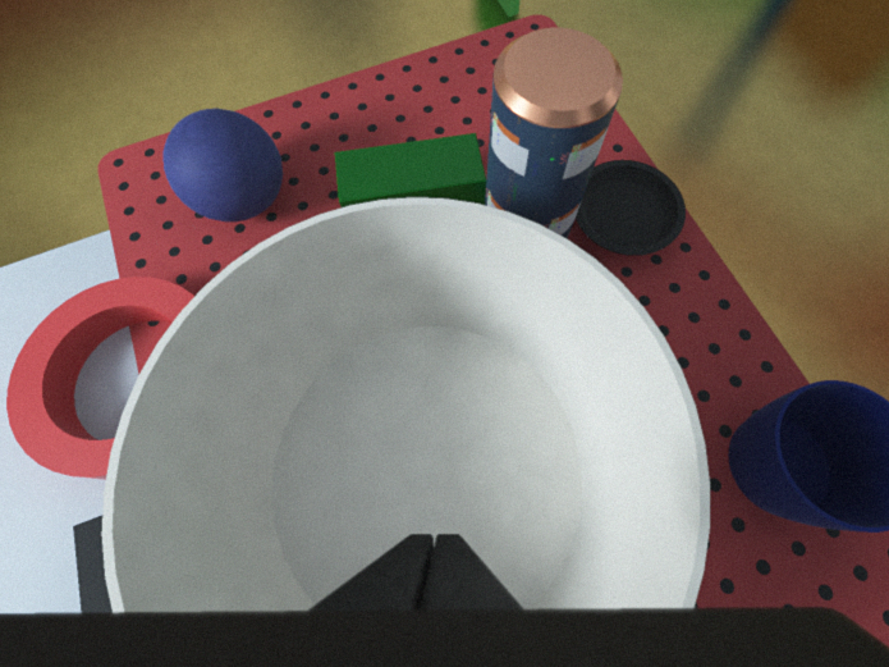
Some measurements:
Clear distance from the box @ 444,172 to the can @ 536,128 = 6mm
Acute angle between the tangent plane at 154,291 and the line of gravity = 90 degrees
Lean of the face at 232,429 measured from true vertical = 15 degrees
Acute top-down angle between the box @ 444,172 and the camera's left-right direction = 9 degrees
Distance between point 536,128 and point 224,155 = 181mm
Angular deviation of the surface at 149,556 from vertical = 4 degrees
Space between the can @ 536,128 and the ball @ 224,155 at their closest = 129mm
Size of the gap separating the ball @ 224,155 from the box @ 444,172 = 34mm
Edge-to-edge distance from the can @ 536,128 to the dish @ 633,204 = 7mm
